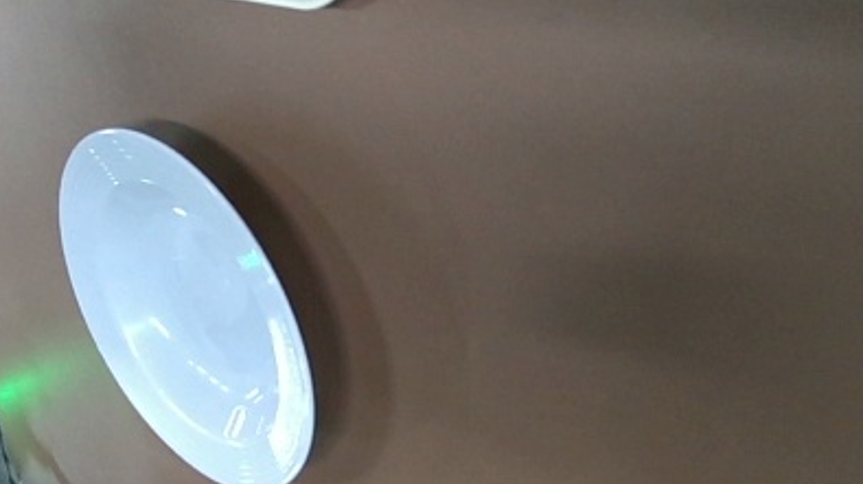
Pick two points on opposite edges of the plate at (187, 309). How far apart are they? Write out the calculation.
Actual span ≈ 21.4 cm
Edges: (87, 139), (288, 483)
Apparent span = sqrt((288 - 87)^2 + (483 - 139)^2) = 398 px
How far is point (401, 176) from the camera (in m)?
0.351
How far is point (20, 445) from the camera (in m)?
0.914
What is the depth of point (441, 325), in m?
0.371
